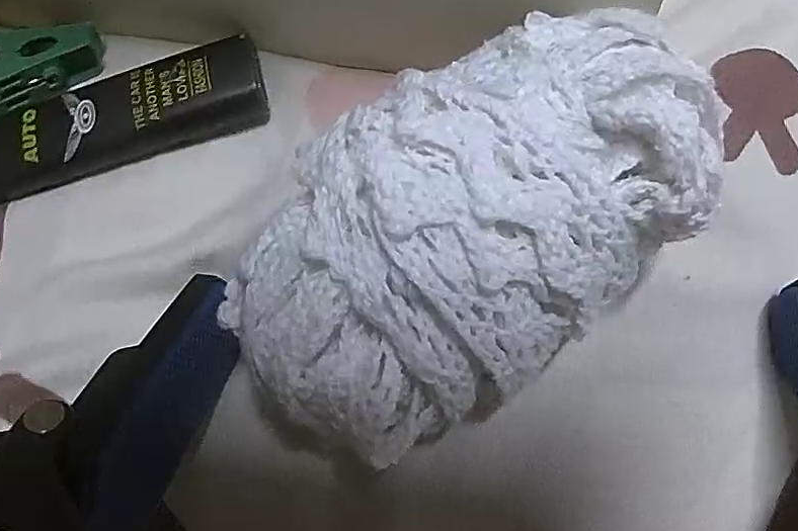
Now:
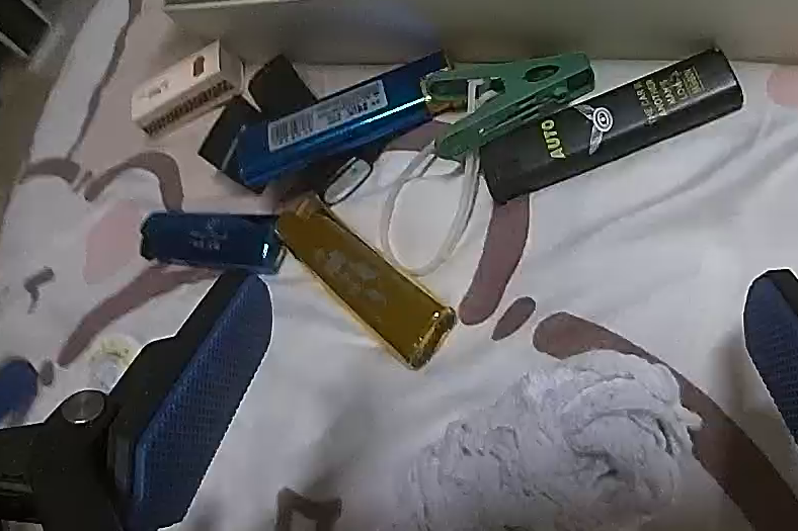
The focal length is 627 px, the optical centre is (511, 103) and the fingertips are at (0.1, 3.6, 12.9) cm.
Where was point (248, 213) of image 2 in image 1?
out of view
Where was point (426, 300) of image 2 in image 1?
out of view
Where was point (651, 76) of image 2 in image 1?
[154, 64]
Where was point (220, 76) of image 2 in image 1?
out of view
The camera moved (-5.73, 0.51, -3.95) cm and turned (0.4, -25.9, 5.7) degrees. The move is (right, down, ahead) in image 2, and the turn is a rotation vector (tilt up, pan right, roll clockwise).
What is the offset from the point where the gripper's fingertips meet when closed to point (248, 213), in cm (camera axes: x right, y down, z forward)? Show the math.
In image 1: out of view, so can't triangulate
Estimated depth: about 22.3 cm
Right of the camera: about -10.1 cm
Down from the camera: about 4.2 cm
Offset = (right, down, depth) - fingertips = (-10.1, 4.2, 22.3) - (0.1, 3.6, 12.9) = (-10.2, 0.6, 9.4) cm
Would the fingertips close on that exact spot? no
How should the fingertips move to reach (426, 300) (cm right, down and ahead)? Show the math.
In image 1: out of view, so can't triangulate
Estimated depth: about 16.5 cm
Right of the camera: about -2.3 cm
Down from the camera: about 5.4 cm
Offset = (right, down, depth) - fingertips = (-2.3, 5.4, 16.5) - (0.1, 3.6, 12.9) = (-2.4, 1.8, 3.6) cm
Would the fingertips close on that exact spot? no
